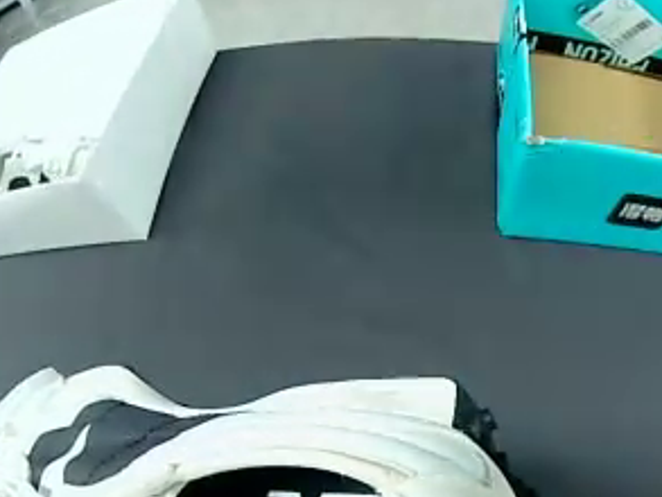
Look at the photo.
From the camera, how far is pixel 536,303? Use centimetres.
Estimated at 41.2 centimetres.
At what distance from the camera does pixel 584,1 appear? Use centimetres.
I'd say 45.0 centimetres.
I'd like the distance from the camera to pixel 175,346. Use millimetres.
Roughly 466 millimetres from the viewpoint.
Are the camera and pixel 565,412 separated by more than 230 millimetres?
yep
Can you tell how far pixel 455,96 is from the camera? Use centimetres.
Roughly 54.0 centimetres from the viewpoint.
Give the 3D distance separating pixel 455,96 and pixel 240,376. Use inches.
I'd say 15.4 inches.
